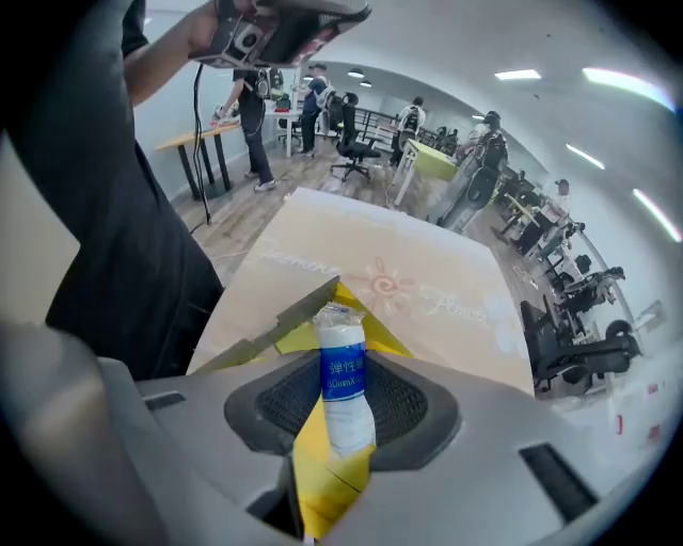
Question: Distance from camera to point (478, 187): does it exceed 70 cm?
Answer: Yes

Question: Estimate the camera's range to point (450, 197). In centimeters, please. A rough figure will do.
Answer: Roughly 157 cm

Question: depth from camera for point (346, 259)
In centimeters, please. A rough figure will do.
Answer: Roughly 27 cm

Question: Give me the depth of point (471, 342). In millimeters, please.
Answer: Roughly 213 mm

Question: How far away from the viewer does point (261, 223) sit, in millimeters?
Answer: Roughly 1368 mm

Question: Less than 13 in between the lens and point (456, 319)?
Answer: Yes

